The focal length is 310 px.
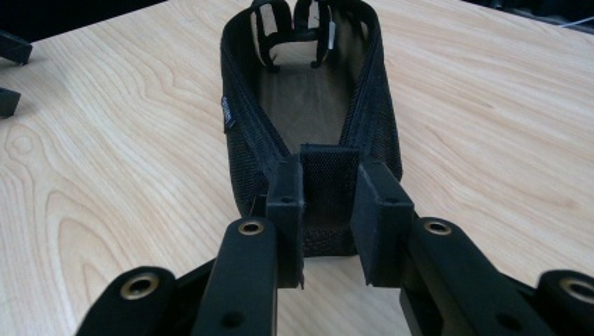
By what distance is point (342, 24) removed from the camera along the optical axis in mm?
253

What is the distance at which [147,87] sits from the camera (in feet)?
0.90

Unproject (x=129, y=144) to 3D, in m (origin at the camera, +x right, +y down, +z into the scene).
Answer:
(-0.123, -0.017, 0.224)

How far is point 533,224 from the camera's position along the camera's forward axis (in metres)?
0.17

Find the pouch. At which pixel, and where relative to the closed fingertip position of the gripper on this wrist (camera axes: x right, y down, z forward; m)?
(308, 105), offset (0.001, -0.056, 0.132)

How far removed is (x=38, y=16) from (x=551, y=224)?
0.57 metres

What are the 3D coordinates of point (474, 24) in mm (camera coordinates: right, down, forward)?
(201, -162, 341)

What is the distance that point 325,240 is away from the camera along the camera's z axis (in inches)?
5.41

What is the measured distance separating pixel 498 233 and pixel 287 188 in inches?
5.76

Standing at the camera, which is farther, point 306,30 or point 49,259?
point 306,30

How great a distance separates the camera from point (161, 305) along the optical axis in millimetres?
54

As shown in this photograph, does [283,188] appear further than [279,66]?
No

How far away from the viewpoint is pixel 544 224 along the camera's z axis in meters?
0.17

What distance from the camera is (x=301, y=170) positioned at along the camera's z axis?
9.3cm

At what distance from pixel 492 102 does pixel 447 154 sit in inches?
3.14

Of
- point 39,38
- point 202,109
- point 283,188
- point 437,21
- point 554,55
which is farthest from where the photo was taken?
point 39,38

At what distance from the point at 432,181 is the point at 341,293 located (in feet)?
0.31

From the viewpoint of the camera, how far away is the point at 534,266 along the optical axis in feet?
0.51
